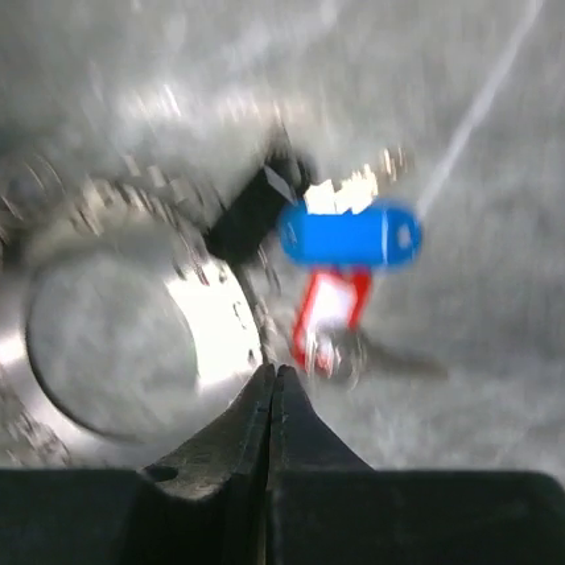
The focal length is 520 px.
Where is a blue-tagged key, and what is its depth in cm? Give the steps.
Position in the image: (379, 236)
Edge pixels: (280, 237), (421, 232)
Span in pixels = √((421 − 280)² + (237 − 232)²) = 141 px
Actual span ≈ 5.0 cm
Depth = focal length × actual span ÷ span in pixels = 520 × 5.0 ÷ 141 = 18.4 cm
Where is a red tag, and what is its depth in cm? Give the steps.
Position in the image: (334, 297)
Edge pixels: (300, 307), (356, 326)
Span in pixels = √((356 − 300)² + (326 − 307)²) = 59 px
Actual span ≈ 2.2 cm
Depth = focal length × actual span ÷ span in pixels = 520 × 2.2 ÷ 59 = 19.4 cm
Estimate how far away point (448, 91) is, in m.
0.167
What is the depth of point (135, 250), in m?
0.209
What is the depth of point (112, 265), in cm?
21.4
